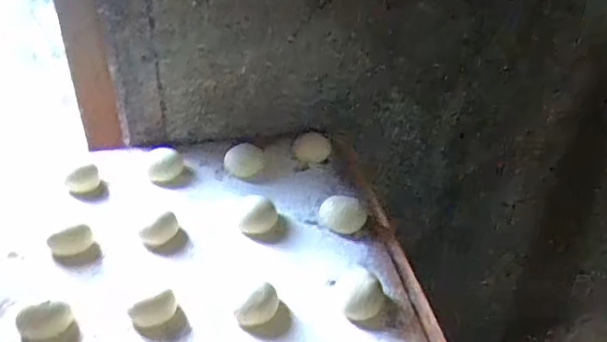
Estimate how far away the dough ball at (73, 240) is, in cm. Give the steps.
Endpoints: (50, 249), (92, 232)
True size ≈ 4.4 cm
Size in pixels = √((92 − 50)² + (249 − 232)²) = 45 px
Focal length ≈ 560 px
Depth = focal length × true size / size in pixels = 560 × 4.4 / 45 = 54.8 cm
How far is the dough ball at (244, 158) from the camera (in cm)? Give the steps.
Endpoints: (223, 160), (264, 160)
True size ≈ 4.9 cm
Size in pixels = 264 − 223 = 41 px
Depth = focal length × true size / size in pixels = 560 × 4.9 / 41 = 66.9 cm
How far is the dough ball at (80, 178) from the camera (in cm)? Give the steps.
Endpoints: (65, 179), (101, 179)
True size ≈ 4.0 cm
Size in pixels = 101 − 65 = 36 px
Depth = focal length × true size / size in pixels = 560 × 4.0 / 36 = 62.2 cm
